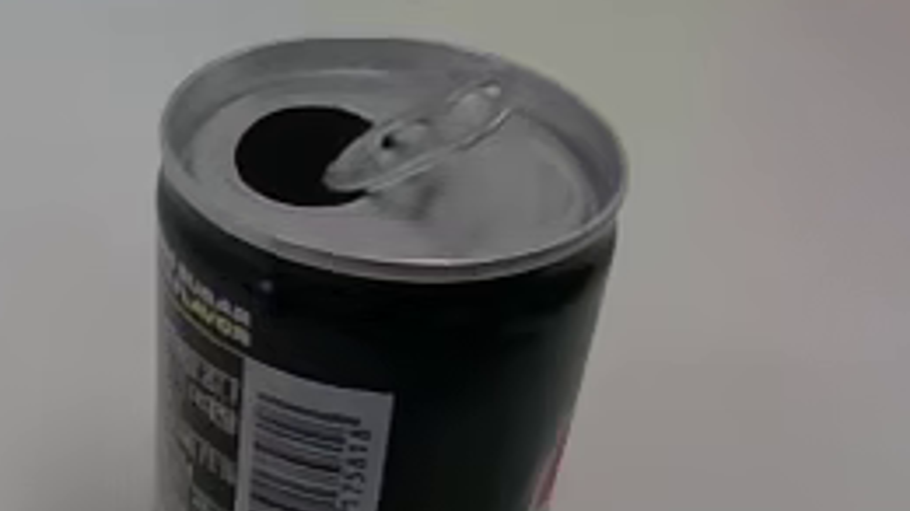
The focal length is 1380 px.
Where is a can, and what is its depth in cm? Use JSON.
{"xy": [379, 320], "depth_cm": 13.9}
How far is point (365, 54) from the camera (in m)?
0.173
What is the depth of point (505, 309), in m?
0.140
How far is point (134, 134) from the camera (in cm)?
36.2
